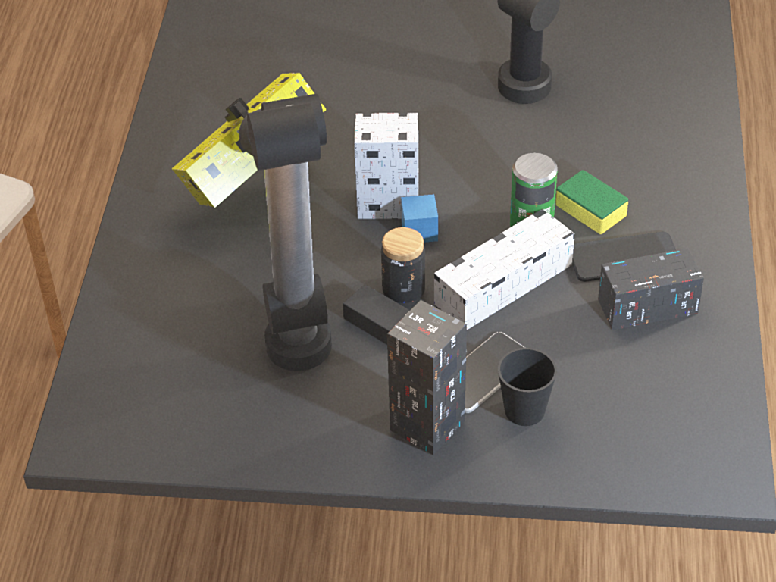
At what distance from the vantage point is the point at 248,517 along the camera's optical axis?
309.1 centimetres

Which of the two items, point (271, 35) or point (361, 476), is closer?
point (361, 476)

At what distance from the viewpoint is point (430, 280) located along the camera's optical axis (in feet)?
7.889

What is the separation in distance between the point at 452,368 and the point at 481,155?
58.8 centimetres

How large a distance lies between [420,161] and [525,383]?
20.00 inches

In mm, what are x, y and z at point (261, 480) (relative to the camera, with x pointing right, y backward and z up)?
(-168, -2155, -250)

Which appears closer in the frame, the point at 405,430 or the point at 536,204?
the point at 405,430

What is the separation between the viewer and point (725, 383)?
88.76 inches

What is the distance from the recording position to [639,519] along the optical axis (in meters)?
2.117

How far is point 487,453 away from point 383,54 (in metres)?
0.874

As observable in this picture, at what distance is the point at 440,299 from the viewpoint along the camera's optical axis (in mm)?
2346

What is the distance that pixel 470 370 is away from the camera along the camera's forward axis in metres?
2.269

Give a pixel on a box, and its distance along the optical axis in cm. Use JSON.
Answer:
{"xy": [373, 312], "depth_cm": 231.6}

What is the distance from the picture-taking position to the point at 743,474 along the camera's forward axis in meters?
2.145

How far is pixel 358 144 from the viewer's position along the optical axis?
2389 mm

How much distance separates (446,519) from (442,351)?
1089 mm

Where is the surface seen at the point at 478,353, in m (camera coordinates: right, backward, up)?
(0.127, -2.291, -0.088)

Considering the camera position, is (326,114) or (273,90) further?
(326,114)
